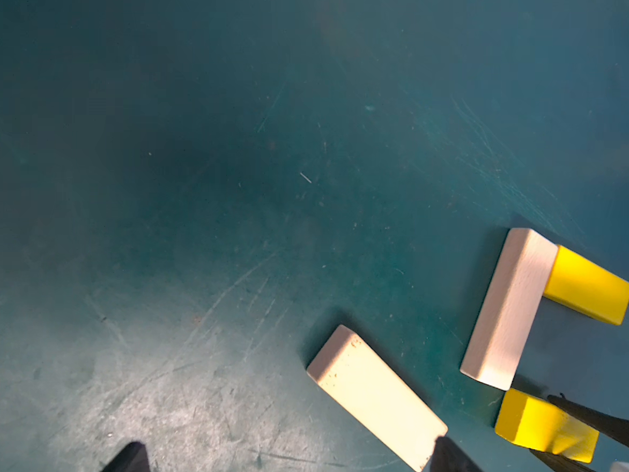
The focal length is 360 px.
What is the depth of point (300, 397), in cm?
17.6
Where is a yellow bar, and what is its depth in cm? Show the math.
Pixel: (582, 286)
Edge pixels: (579, 311), (598, 266)
Size in pixels = √((598 - 579)² + (311 - 266)²) = 49 px
Real size ≈ 3.0 cm
Depth = focal length · real size / size in pixels = 360 · 3.0 / 49 = 22.0 cm
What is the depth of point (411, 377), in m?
0.20
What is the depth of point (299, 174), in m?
0.16
